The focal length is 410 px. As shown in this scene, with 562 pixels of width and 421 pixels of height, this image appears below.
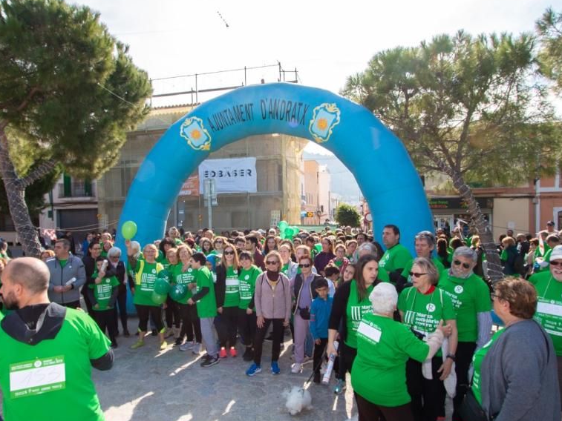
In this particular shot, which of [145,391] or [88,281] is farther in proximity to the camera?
[88,281]

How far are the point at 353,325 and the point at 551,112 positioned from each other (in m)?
6.86

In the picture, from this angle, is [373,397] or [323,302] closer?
[373,397]

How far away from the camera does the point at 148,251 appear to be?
20.3 feet

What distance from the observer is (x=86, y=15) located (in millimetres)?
8757

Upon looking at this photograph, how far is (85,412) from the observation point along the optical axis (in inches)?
78.9

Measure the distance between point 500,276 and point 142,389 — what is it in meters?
7.00

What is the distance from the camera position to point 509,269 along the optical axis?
27.9 ft

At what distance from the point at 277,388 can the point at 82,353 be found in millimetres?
3070

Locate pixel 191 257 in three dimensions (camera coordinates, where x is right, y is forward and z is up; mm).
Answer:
(-1250, 5696, -660)

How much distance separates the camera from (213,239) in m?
8.51

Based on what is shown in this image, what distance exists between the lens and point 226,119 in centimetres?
814

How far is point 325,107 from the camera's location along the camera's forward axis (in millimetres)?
7627

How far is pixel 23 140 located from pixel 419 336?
36.6 ft

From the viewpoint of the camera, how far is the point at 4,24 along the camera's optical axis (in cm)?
767

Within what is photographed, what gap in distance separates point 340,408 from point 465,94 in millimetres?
6510

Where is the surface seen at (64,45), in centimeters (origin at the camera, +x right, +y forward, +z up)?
(-447, 842, 341)

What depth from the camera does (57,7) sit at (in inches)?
329

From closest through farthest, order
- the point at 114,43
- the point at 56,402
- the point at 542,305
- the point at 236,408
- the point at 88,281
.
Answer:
the point at 56,402 → the point at 542,305 → the point at 236,408 → the point at 88,281 → the point at 114,43

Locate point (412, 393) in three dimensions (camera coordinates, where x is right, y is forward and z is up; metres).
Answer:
(1.07, 3.39, -1.50)

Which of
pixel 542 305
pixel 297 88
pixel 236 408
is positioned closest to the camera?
pixel 542 305

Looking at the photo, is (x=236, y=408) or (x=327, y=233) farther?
(x=327, y=233)

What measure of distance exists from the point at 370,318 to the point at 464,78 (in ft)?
22.4
